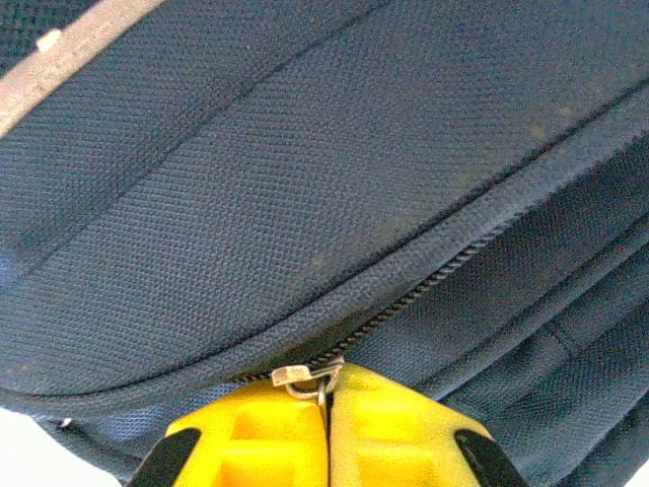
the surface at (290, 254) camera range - 8.3 cm
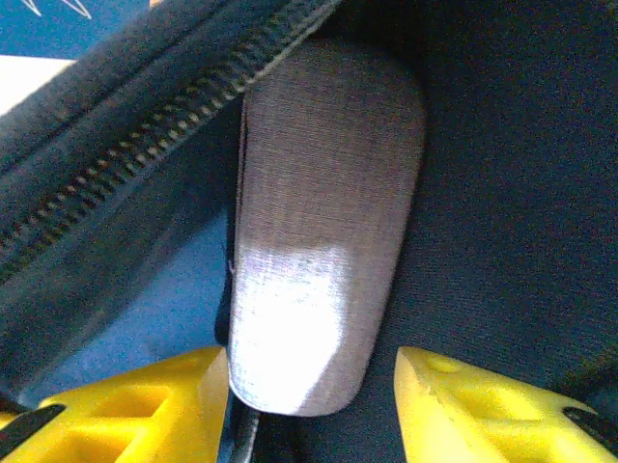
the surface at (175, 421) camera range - 6.1 cm
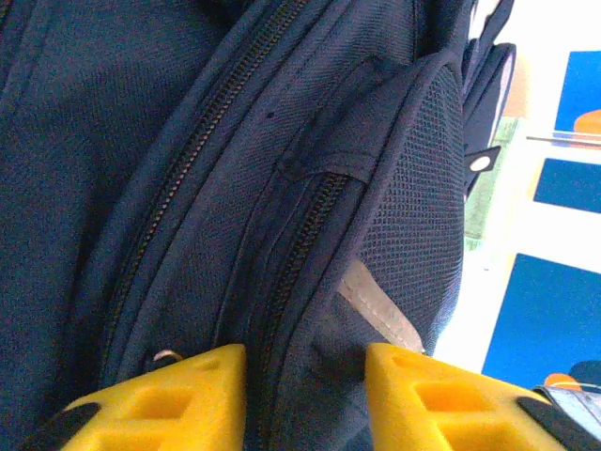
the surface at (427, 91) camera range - 9.2 cm
